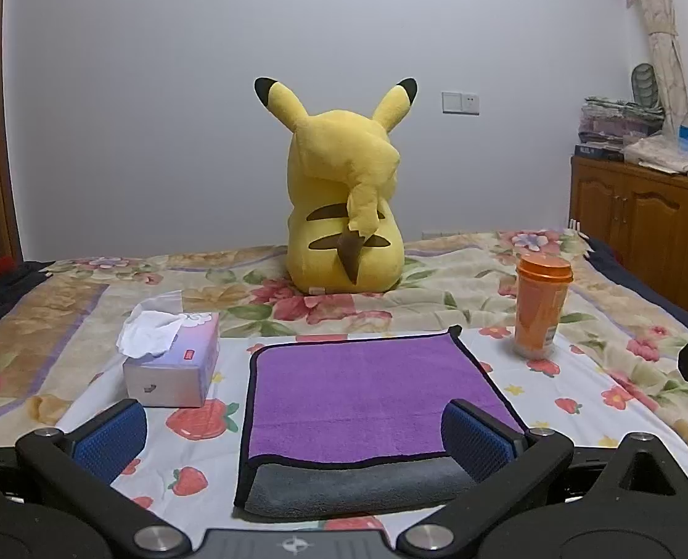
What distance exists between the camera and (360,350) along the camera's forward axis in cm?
62.7

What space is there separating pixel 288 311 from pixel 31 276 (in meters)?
0.590

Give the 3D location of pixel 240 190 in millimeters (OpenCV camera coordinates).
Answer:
(-413, -360, 1803)

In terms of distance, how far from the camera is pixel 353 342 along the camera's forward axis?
0.650 metres

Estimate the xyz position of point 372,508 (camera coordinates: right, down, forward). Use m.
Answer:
(0.026, 0.186, 0.342)

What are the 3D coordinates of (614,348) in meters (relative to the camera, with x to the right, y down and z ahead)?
(0.442, 0.106, 0.645)

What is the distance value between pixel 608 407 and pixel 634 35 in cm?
217.4

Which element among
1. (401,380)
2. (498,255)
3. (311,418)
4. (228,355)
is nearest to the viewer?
(311,418)

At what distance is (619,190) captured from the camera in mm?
1634

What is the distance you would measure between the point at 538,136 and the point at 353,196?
1.486 metres

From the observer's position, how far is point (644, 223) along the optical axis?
1495 millimetres

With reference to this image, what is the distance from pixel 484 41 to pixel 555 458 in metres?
2.061

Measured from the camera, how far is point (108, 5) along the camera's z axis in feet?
4.797

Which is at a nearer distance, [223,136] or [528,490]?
[528,490]

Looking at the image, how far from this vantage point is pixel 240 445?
16.42 inches

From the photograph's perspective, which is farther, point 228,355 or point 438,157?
point 438,157

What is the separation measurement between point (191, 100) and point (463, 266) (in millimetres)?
1269

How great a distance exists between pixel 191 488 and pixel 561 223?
2.129 metres

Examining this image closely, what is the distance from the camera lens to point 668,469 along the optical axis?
0.234 feet

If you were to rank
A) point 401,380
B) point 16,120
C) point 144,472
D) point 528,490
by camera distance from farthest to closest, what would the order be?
point 16,120, point 401,380, point 144,472, point 528,490

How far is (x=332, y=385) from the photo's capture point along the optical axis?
20.92 inches

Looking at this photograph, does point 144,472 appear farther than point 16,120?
No

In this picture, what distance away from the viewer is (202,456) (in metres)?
0.402
